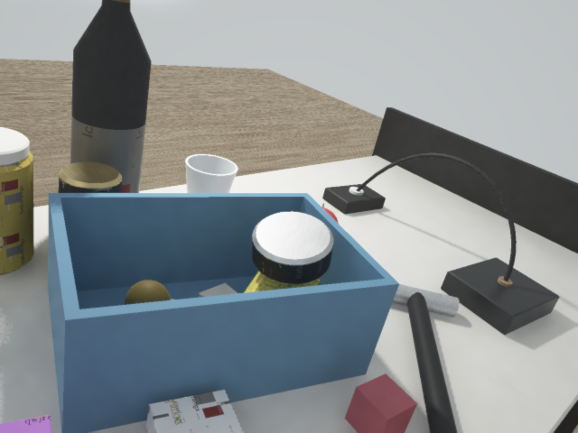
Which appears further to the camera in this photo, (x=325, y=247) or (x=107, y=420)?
(x=325, y=247)

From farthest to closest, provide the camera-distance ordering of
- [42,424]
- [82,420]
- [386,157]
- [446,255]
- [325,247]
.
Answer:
1. [386,157]
2. [446,255]
3. [325,247]
4. [82,420]
5. [42,424]

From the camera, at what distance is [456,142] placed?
3.650 ft

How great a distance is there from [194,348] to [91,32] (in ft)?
1.240

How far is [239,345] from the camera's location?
1.449 feet

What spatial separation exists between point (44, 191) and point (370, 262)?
2360mm

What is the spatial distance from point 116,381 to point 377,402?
22.6cm

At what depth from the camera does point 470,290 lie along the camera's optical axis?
70.3 centimetres

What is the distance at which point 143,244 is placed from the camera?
570 millimetres

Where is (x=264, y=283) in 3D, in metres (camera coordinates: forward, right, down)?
(0.522, -0.026, 0.069)

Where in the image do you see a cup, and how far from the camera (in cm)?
(209, 180), 75.2 cm

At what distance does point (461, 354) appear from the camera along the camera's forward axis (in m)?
0.616

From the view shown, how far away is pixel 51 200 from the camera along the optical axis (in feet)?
1.624

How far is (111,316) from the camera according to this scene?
369 mm

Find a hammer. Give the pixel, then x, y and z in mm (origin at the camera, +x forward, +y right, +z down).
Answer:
[429,352], at (565, 157, 151)

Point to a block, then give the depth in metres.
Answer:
(380, 407), 0.453 metres

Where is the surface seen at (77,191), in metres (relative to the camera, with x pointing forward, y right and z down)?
(0.539, -0.226, -0.026)

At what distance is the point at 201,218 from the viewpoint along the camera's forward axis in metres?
0.587

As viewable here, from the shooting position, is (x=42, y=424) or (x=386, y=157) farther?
(x=386, y=157)

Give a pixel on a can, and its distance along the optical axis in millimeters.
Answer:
[292,247], 509 millimeters

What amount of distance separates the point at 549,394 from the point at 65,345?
523 mm
